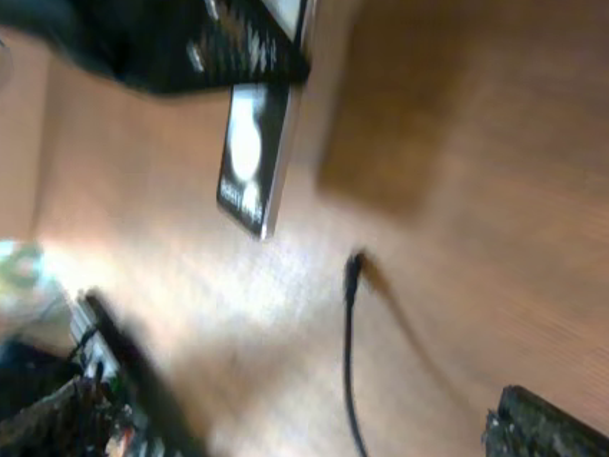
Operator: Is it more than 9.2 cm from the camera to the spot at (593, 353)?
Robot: Yes
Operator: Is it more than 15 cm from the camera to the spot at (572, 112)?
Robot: Yes
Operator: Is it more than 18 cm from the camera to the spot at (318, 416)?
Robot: Yes
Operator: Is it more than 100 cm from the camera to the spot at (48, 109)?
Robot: No
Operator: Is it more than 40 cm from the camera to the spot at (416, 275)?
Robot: No
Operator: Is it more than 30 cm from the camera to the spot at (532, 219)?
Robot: No
